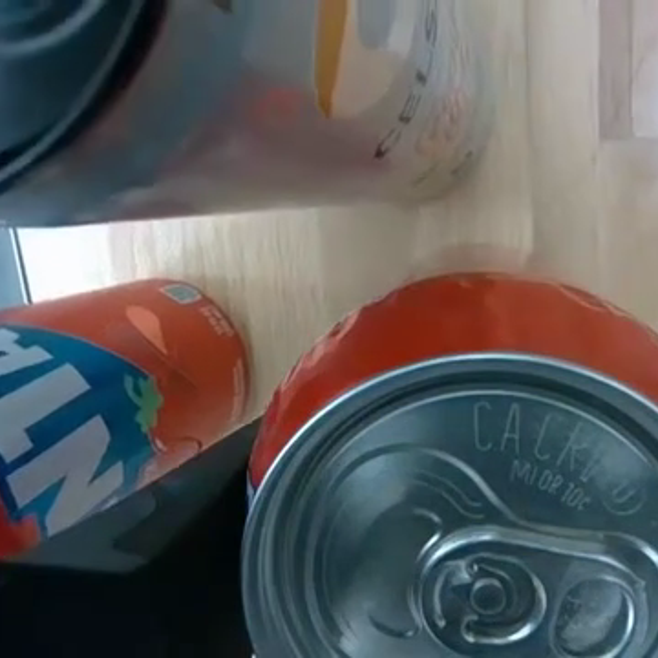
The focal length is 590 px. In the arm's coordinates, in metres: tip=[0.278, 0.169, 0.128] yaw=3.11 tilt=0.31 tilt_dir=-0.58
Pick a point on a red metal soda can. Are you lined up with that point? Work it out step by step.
Red metal soda can: pixel (496, 494)
Spot straight below the gripper: (473, 437)
Offset right in the picture ≈ 0.010 m
Offset up in the picture ≈ 0.006 m, ignoring height (the point only appears below the landing spot because of the viewpoint)
Picture right, in the arm's axes = (cos(yaw), sin(yaw)) = (cos(3.11), sin(3.11)) = (-1.000, 0.032)
Picture up, in the arm's axes = (-sin(yaw), cos(yaw)) = (-0.032, -1.000)
Move = offset right × picture right + offset up × picture up = 0.010 × (-1.000, 0.032) + 0.006 × (-0.032, -1.000) = (-0.010, -0.006) m
Goal = tip + move = (0.278, 0.169) + (-0.010, -0.006) = (0.268, 0.163) m
Length of the move = √((-0.010)² + (-0.006)²) = 0.012 m
Lined up (within 0.02 m)? 0.012 < 0.02, so yes
